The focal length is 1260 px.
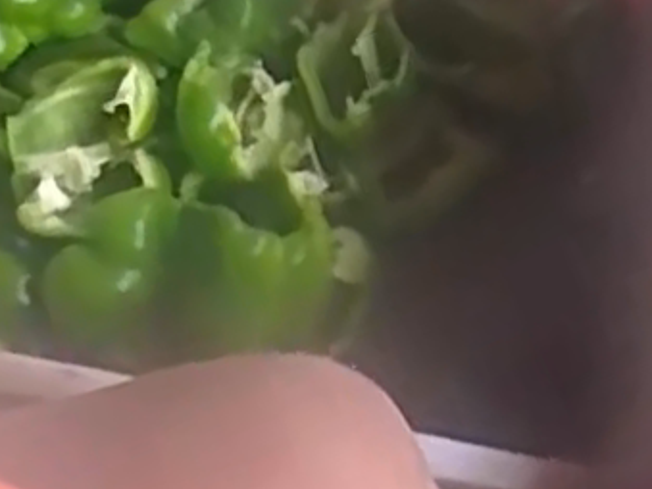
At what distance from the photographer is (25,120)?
0.612 m

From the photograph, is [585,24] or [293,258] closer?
[293,258]

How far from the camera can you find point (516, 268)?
644 millimetres

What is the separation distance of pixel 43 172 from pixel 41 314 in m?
0.071

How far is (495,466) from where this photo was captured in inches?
18.42

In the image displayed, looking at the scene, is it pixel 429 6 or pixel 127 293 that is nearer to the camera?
pixel 127 293

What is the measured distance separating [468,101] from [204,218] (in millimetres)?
170

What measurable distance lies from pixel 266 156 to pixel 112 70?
0.086 m

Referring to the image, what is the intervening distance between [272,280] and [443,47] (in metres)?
0.218

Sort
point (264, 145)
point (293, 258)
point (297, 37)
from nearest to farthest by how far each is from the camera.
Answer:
point (293, 258) → point (264, 145) → point (297, 37)

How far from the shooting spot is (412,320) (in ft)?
2.118

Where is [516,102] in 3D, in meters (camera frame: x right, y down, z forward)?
(0.098, -0.073, 0.660)

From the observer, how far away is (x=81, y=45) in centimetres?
67.6

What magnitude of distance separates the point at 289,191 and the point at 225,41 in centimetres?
12.2

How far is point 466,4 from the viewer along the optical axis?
698 millimetres

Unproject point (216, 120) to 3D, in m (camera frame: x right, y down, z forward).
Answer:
(-0.052, -0.059, 0.599)

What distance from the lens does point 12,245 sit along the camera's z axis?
0.599 meters

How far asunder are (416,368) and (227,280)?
132 mm

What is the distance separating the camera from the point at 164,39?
0.667 metres

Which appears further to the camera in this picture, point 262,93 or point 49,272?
point 262,93

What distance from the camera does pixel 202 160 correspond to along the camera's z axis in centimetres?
60.9

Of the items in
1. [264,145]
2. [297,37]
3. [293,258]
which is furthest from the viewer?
[297,37]

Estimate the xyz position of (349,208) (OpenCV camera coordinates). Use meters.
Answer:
(0.012, -0.018, 0.641)
